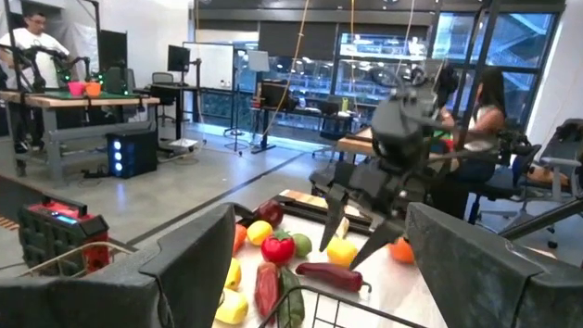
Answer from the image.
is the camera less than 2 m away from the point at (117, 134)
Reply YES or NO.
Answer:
NO
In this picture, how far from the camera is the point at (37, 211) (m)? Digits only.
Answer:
1.60
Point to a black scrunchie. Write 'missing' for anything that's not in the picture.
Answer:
missing
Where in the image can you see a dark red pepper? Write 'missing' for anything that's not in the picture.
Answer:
(332, 275)
